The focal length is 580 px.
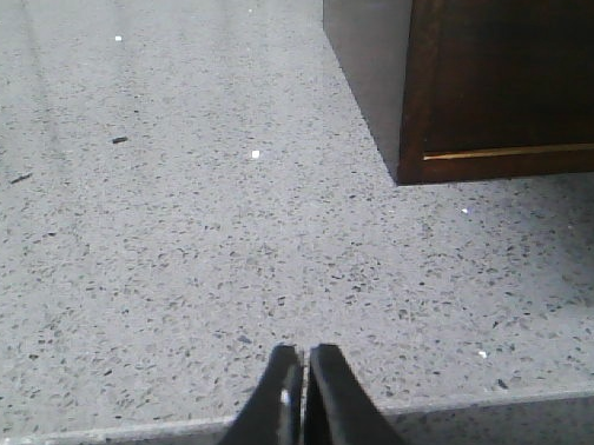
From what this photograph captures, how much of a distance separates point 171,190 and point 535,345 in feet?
0.55

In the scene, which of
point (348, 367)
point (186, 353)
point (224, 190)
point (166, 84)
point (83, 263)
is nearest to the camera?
point (348, 367)

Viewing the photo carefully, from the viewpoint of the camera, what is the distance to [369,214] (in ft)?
0.81

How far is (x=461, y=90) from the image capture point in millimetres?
240

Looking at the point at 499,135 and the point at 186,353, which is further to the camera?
the point at 499,135

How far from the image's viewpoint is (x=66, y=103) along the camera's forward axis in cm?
35.6

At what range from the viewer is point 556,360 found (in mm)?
181

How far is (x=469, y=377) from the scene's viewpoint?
0.18m

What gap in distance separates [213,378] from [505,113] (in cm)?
16.3

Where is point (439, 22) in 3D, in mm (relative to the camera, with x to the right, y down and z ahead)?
(54, -76, 223)

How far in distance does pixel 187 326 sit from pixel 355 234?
3.08 inches

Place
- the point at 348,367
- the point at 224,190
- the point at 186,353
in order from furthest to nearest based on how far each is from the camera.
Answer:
the point at 224,190, the point at 186,353, the point at 348,367

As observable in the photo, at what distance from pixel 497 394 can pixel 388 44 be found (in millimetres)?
158

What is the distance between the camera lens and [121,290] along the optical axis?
213mm

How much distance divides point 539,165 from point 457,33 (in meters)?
0.08

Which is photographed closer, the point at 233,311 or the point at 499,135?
the point at 233,311

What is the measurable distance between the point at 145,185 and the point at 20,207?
0.05 m

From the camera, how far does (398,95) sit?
24.7 centimetres

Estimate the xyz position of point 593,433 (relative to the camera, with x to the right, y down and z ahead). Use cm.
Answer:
(9.0, 6.4, 17.7)

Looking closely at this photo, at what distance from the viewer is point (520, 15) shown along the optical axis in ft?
0.73

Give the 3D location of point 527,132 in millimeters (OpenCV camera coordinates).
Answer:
(101, -40, 255)

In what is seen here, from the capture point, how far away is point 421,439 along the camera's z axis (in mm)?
172

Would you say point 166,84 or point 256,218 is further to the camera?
point 166,84
